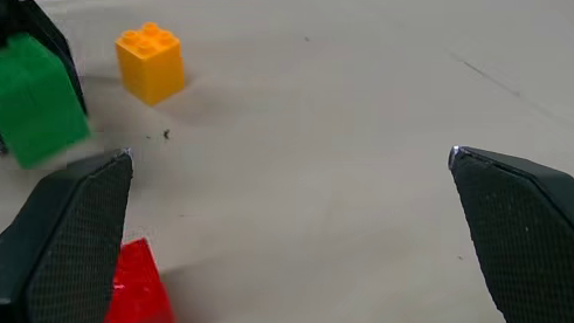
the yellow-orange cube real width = 4cm
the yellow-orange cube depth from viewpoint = 28cm
